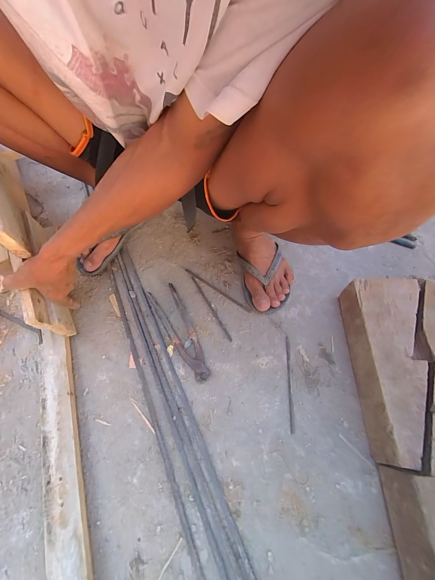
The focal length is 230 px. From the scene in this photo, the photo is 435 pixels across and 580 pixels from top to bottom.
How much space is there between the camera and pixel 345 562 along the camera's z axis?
322 millimetres

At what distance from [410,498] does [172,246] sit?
602 mm

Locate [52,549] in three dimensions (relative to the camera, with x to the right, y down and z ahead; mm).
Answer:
(-220, 346, 310)

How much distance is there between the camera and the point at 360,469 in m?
0.371

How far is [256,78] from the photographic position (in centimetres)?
14.9

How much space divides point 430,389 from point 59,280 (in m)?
0.596

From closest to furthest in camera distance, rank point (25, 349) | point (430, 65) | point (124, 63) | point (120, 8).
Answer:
point (430, 65) < point (120, 8) < point (124, 63) < point (25, 349)

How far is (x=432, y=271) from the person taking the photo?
0.527 meters

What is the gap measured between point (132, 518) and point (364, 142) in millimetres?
516

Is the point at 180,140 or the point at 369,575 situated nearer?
the point at 180,140

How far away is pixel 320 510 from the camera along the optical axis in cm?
34.9

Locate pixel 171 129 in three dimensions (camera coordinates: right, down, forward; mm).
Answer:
(-48, -165, 239)

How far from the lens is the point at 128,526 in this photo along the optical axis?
1.130ft

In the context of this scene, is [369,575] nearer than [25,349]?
Yes

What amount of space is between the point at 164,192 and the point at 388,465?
50.1 centimetres

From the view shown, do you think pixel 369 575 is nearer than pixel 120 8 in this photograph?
No

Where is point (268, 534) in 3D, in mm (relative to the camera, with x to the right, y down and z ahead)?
(74, 355, 337)

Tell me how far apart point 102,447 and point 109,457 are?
20 mm

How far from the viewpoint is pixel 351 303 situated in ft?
1.471

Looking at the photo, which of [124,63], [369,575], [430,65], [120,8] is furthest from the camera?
[369,575]

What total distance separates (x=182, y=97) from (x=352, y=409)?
516 millimetres

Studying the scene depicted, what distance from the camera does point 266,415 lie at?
411mm

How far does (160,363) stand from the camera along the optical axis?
1.463 feet
